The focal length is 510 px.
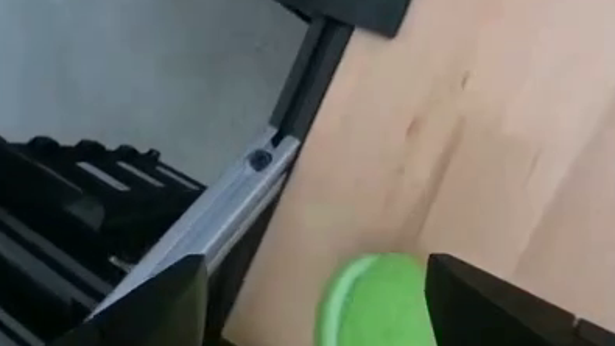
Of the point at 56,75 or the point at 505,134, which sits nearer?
the point at 505,134

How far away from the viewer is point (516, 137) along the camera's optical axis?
0.682 ft

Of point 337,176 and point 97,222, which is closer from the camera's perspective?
point 337,176

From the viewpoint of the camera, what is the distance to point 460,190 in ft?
0.708

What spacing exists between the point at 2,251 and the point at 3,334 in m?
0.049

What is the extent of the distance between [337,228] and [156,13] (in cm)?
108.6

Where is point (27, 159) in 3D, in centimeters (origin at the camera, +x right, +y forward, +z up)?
(-18.1, 31.5, 0.9)

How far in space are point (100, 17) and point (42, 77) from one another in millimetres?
238

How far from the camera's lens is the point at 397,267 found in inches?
8.01

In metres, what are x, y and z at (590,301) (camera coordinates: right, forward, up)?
(0.110, 0.201, -0.050)

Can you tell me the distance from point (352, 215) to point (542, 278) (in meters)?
0.081

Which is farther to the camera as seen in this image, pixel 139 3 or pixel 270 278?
pixel 139 3

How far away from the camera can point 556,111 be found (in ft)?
0.666

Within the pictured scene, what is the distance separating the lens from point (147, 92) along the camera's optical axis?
1.189 meters

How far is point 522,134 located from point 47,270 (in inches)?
9.94

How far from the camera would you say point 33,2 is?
1302 millimetres

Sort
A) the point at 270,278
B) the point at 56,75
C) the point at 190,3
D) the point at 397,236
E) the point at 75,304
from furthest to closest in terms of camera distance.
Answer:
the point at 56,75 > the point at 190,3 > the point at 75,304 > the point at 270,278 > the point at 397,236

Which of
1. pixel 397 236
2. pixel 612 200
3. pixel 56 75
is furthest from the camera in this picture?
pixel 56 75

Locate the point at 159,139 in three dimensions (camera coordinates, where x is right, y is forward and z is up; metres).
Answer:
(-0.351, 1.178, 0.079)

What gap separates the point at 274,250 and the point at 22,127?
1334 millimetres

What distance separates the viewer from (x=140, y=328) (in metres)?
0.069

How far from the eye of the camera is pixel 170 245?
0.201 m

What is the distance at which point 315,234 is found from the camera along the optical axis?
23.8 centimetres
